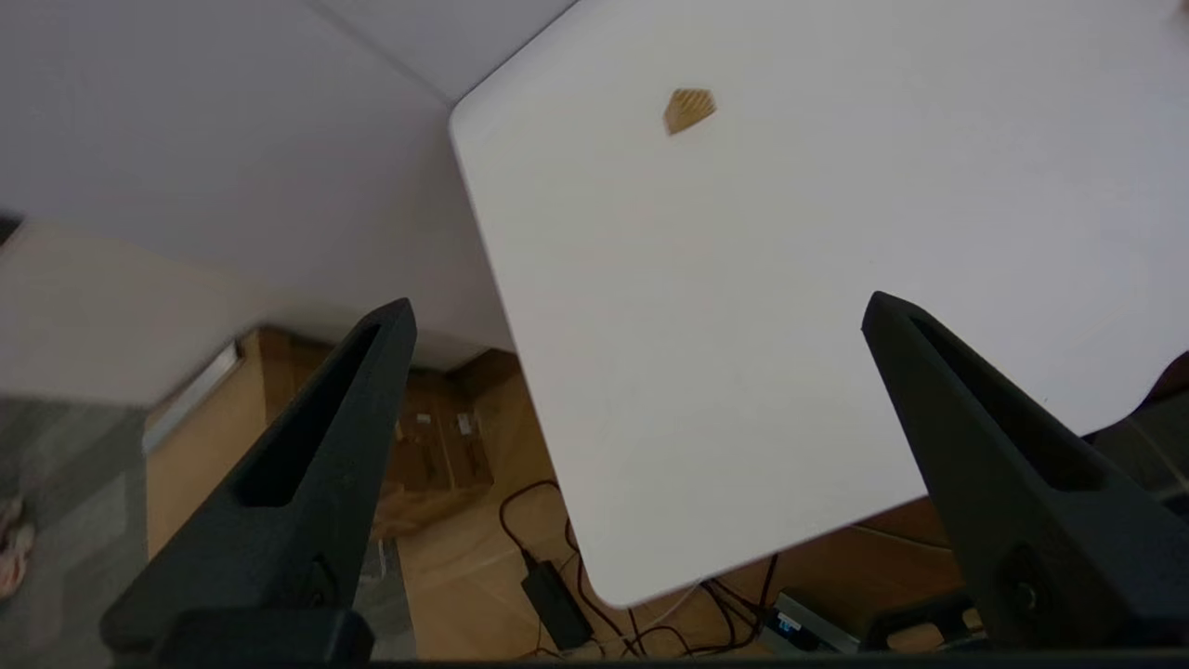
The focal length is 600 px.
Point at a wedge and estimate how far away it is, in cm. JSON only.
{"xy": [688, 111], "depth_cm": 55.5}
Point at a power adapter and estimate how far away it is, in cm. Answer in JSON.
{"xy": [555, 595], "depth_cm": 134.3}
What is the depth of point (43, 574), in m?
2.508
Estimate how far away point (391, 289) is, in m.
1.045
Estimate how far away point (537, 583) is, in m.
1.369
